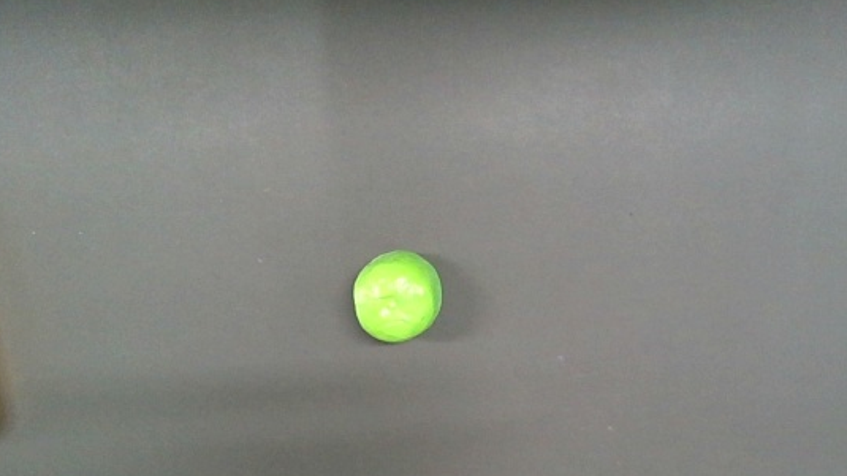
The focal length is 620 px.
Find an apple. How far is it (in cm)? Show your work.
Position in the image: (396, 296)
Edges: (397, 250), (397, 342)
Apparent span = 342 - 250 = 92 px
True span ≈ 7.7 cm
Distance from the camera = focal length × true span / apparent span = 620 × 7.7 / 92 = 51.9 cm
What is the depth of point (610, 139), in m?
0.535
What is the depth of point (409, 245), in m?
0.555
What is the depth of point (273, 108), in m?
0.530
